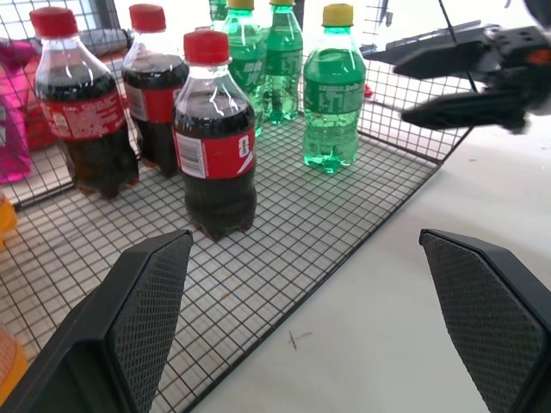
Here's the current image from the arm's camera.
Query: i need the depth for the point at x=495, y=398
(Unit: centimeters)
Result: 6.9 cm
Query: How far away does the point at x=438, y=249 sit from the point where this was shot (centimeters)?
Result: 9.4 cm
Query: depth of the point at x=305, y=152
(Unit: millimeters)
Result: 388 mm
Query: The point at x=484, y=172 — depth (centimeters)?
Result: 38.5 cm
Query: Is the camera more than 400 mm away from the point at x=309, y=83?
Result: no
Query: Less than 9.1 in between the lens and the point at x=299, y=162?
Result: no
